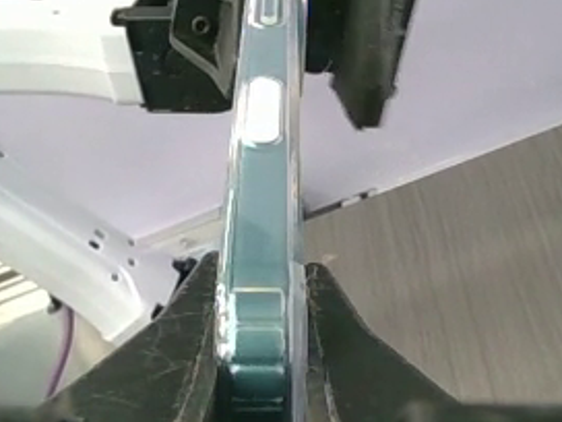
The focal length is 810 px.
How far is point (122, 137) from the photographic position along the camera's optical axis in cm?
87.8

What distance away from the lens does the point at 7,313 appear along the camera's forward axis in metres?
0.977

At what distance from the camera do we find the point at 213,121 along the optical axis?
86.5 cm

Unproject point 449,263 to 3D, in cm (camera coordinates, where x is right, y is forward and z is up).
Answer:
(14.5, 69.9, -4.5)

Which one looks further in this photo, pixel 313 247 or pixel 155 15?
pixel 313 247

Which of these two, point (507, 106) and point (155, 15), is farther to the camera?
point (507, 106)

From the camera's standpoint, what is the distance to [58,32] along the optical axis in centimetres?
41.7

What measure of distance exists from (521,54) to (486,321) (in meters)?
0.308

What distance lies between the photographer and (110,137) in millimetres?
878

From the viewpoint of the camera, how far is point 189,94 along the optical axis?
41.2 cm

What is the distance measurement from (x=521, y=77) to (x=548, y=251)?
0.236 metres

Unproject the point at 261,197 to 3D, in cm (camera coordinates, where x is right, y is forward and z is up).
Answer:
(-0.3, 11.7, 0.2)

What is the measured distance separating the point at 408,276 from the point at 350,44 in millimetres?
462

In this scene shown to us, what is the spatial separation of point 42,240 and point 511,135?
52.7 cm

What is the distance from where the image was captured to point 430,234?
29.05 inches

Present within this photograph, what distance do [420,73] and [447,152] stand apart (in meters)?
0.102

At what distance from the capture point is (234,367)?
99 mm

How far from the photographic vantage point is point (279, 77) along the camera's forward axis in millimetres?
142

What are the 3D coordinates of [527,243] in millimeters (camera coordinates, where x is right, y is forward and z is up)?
(205, 675, -26)

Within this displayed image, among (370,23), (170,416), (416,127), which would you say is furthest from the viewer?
(416,127)

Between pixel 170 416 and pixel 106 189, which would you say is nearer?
pixel 170 416

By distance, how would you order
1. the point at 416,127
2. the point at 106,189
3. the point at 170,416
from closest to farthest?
1. the point at 170,416
2. the point at 416,127
3. the point at 106,189

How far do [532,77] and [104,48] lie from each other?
1.759 feet
